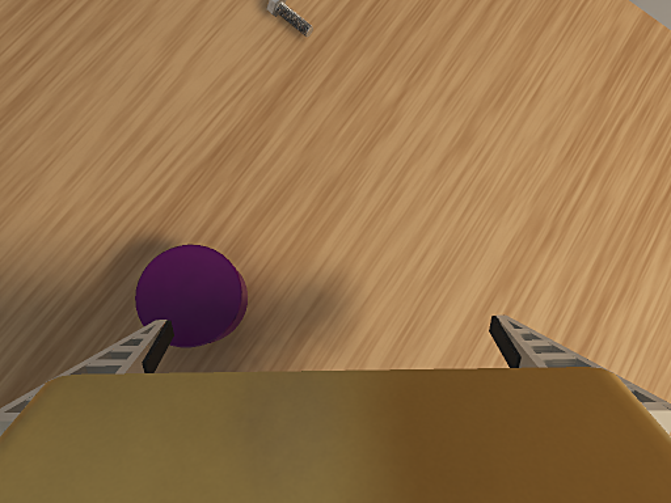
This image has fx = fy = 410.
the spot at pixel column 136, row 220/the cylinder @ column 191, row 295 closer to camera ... The cylinder @ column 191, row 295
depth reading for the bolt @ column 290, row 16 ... 202 millimeters
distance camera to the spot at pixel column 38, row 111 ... 185 millimeters
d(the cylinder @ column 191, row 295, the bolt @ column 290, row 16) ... 144 millimeters
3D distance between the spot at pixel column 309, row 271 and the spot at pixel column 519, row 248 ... 105 millimeters
